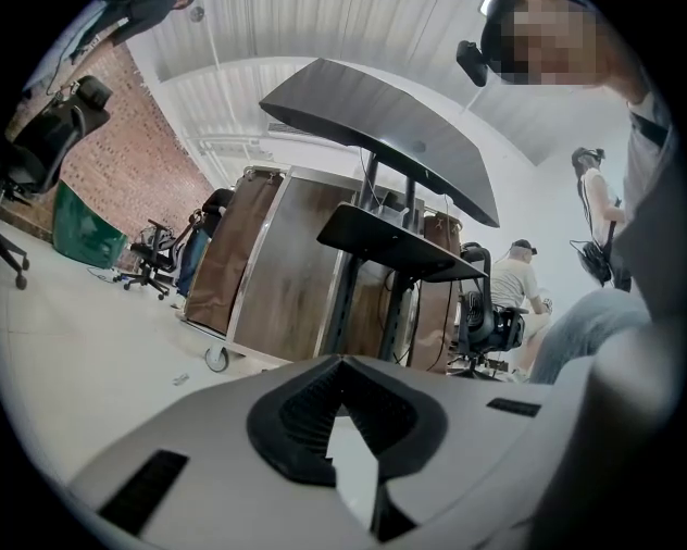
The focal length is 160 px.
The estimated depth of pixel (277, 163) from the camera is 306.4 centimetres.
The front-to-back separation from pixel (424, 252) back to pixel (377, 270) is 41.3 centimetres.
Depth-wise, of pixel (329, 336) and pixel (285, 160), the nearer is pixel (329, 336).
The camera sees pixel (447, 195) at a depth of 78.0 centimetres.
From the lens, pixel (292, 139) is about 245.5 centimetres away.
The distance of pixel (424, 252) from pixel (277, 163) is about 394.2 centimetres.
